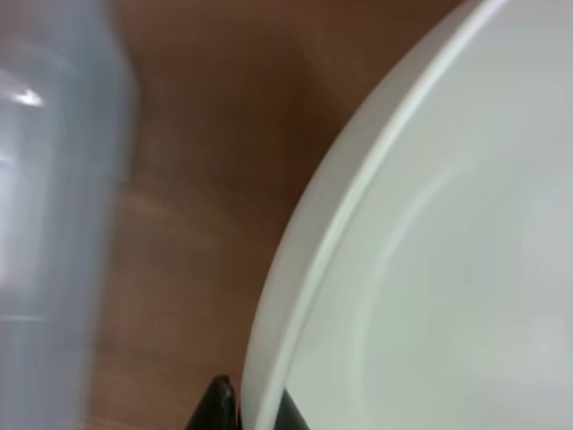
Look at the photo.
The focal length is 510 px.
- the surface at (425, 25) range from camera (millimeters): 285
- the surface at (21, 2) z distance from camera (millimeters): 270
- the surface at (63, 213) camera range (millimeters): 268
- viewer distance to the surface at (288, 215) (millimeters): 275
- the surface at (7, 2) camera distance (millimeters): 270
- distance camera to the surface at (238, 71) (millimeters): 278
- the surface at (347, 114) camera distance (millimeters): 280
